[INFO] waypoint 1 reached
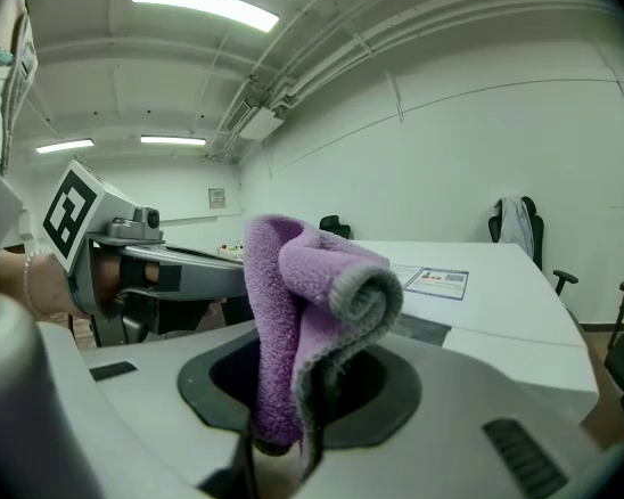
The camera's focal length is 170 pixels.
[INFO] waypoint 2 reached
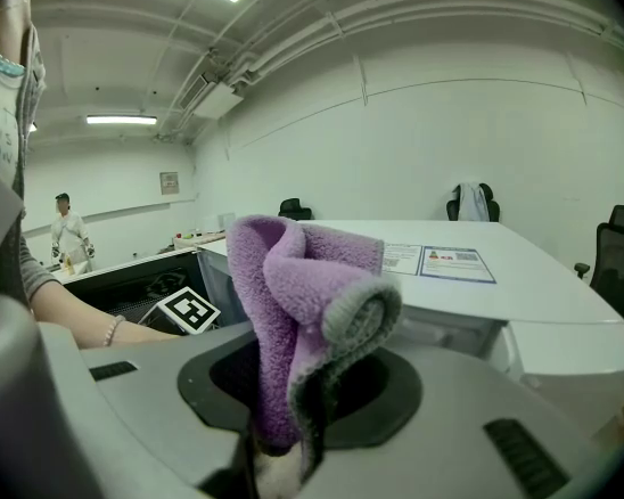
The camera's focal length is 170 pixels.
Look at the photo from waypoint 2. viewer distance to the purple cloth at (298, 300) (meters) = 0.07
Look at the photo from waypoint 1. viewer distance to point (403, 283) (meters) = 0.14
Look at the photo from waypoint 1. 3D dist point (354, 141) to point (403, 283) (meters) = 2.26
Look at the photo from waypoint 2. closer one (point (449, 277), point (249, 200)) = point (449, 277)
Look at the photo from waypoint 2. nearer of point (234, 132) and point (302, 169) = point (302, 169)
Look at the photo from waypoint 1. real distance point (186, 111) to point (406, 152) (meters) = 3.83
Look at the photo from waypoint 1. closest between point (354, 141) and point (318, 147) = point (354, 141)
